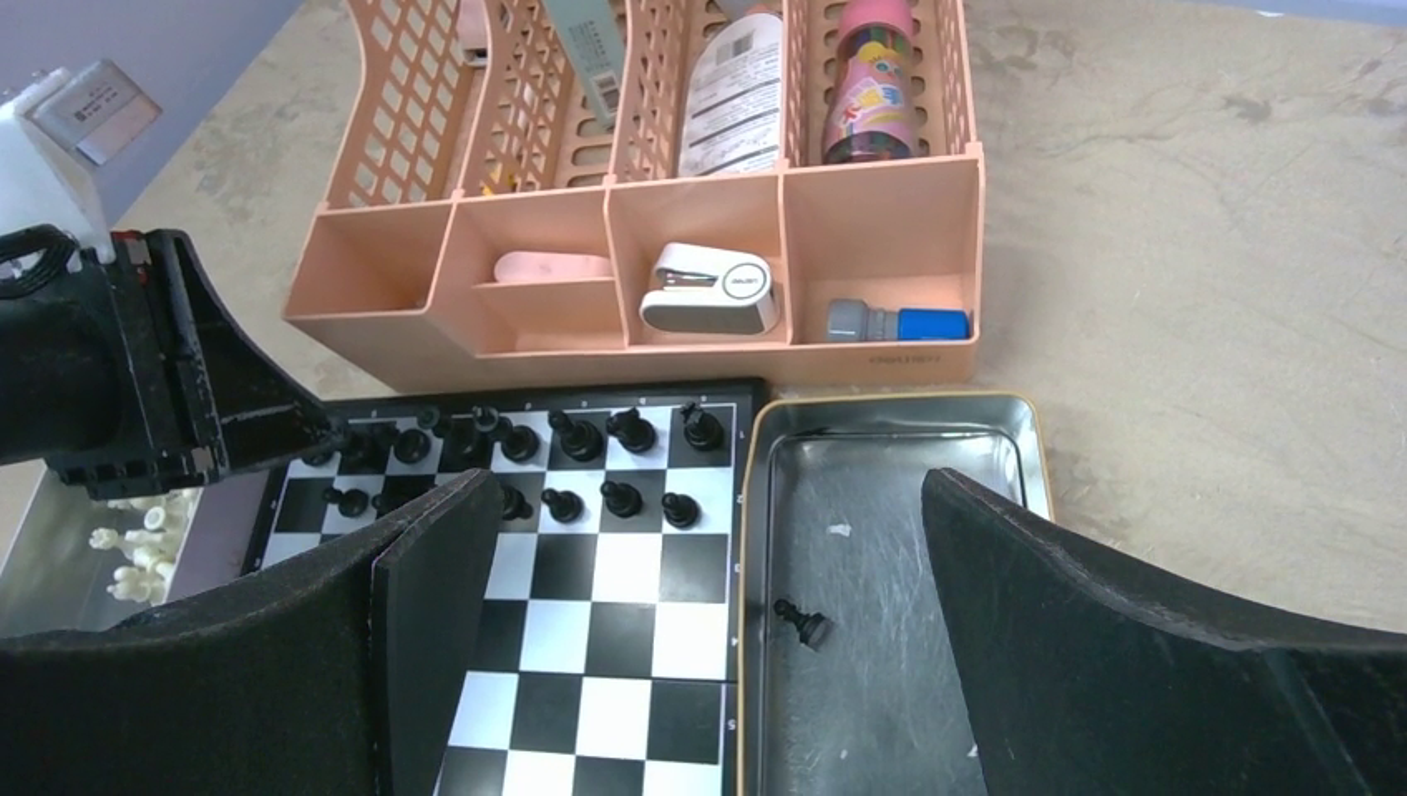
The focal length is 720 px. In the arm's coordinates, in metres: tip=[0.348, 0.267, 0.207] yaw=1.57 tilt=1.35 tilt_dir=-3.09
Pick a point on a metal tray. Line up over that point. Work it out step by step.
Metal tray: pixel (856, 728)
Where the gripper would land: (818, 623)
Gap right in the picture ~ 0.012 m
Gap up in the picture ~ -0.041 m
Picture right, in the arm's axes = (cos(yaw), sin(yaw)) = (cos(1.57), sin(1.57)) = (0.001, 1.000)
Picture up, in the arm's axes = (-sin(yaw), cos(yaw)) = (-1.000, 0.001)
Move = gap right * picture right + gap up * picture up = 0.012 * (0.001, 1.000) + (-0.041) * (-1.000, 0.001) = (0.041, 0.012) m
Goal = tip + move = (0.348, 0.267) + (0.041, 0.012) = (0.389, 0.279) m
Distance to move = sqrt(0.041**2 + 0.012**2) = 0.043 m
Lined up already (within 0.02 m)? 0.043 >= 0.02, so no
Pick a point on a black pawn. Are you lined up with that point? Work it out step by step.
Black pawn: pixel (681, 506)
Where the gripper would land: (818, 623)
Gap right in the picture ~ -0.057 m
Gap up in the picture ~ 0.052 m
Picture right, in the arm's axes = (cos(yaw), sin(yaw)) = (cos(1.57), sin(1.57)) = (0.001, 1.000)
Picture up, in the arm's axes = (-sin(yaw), cos(yaw)) = (-1.000, 0.001)
Move = gap right * picture right + gap up * picture up = -0.057 * (0.001, 1.000) + 0.052 * (-1.000, 0.001) = (-0.052, -0.057) m
Goal = tip + move = (0.348, 0.267) + (-0.052, -0.057) = (0.296, 0.210) m
Distance to move = sqrt((-0.052)**2 + (-0.057)**2) = 0.077 m
Lined up (within 0.02 m)? 0.077 >= 0.02, so no
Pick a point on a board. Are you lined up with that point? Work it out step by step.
Board: pixel (598, 697)
Where the gripper would land: (818, 623)
Gap right in the picture ~ -0.097 m
Gap up in the picture ~ -0.027 m
Picture right, in the arm's axes = (cos(yaw), sin(yaw)) = (cos(1.57), sin(1.57)) = (0.001, 1.000)
Picture up, in the arm's axes = (-sin(yaw), cos(yaw)) = (-1.000, 0.001)
Move = gap right * picture right + gap up * picture up = -0.097 * (0.001, 1.000) + (-0.027) * (-1.000, 0.001) = (0.027, -0.097) m
Goal = tip + move = (0.348, 0.267) + (0.027, -0.097) = (0.375, 0.170) m
Distance to move = sqrt(0.027**2 + (-0.097)**2) = 0.101 m
Lined up (within 0.02 m)? 0.101 >= 0.02, so no
